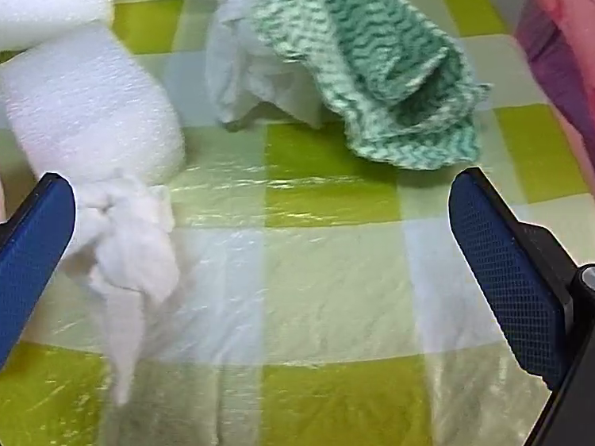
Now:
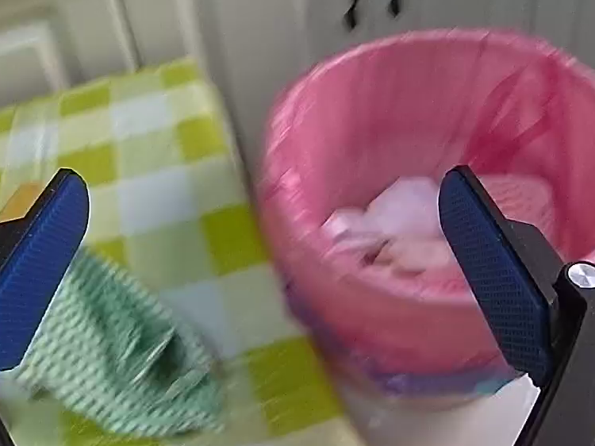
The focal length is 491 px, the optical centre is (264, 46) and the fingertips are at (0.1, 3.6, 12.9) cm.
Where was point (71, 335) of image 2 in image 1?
[321, 33]
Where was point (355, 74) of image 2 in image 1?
out of view
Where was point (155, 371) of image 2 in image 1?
[415, 95]
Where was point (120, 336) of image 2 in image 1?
[378, 50]
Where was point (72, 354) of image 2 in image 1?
[325, 53]
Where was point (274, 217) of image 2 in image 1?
out of view
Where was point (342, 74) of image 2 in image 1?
out of view
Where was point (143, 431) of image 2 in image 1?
[396, 161]
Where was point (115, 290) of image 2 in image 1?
[379, 1]
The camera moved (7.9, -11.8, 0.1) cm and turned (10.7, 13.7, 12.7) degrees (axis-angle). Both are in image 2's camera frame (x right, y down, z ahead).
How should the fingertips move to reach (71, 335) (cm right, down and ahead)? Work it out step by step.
Same point in image 1: (321, 33)
Lens distortion: too large to triangulate
Depth ~ 21.5 cm
Right of the camera ~ -10.3 cm
Down from the camera ~ 15.5 cm
Offset = (right, down, depth) - fingertips = (-10.3, 15.5, 21.5) - (0.1, 3.6, 12.9) = (-10.4, 11.9, 8.6) cm
If I closed now, would that point be between the fingertips? no
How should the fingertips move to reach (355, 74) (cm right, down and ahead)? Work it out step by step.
Same point in image 1: out of view, so can't triangulate
Depth ~ 36.5 cm
Right of the camera = (x - centre x) * depth / focal length = (355 - 264) * 36.5 / 491 = 6.8 cm
Down from the camera = (y - centre y) * depth / focal length = (74 - 46) * 36.5 / 491 = 2.1 cm
Offset = (right, down, depth) - fingertips = (6.8, 2.1, 36.5) - (0.1, 3.6, 12.9) = (6.7, -1.5, 23.6) cm
If I closed now, would that point be between the fingertips? no
